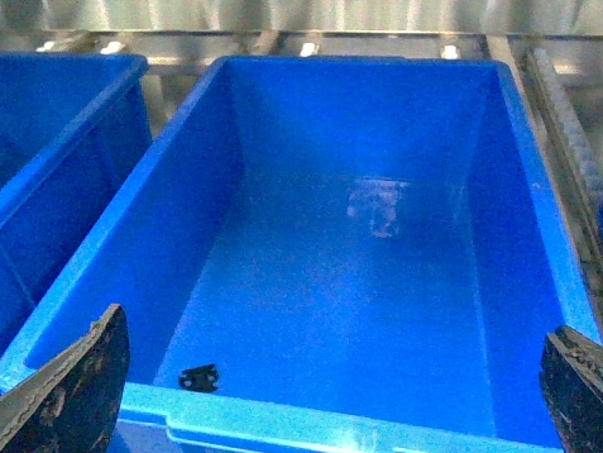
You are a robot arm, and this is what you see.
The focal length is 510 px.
The distance from the camera to the box @ (267, 424) is 26 cm.
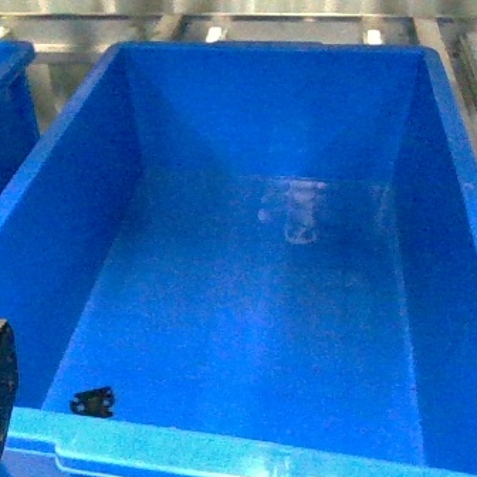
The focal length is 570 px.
The distance from the camera to the small black scrap @ (94, 403) is 48 cm.
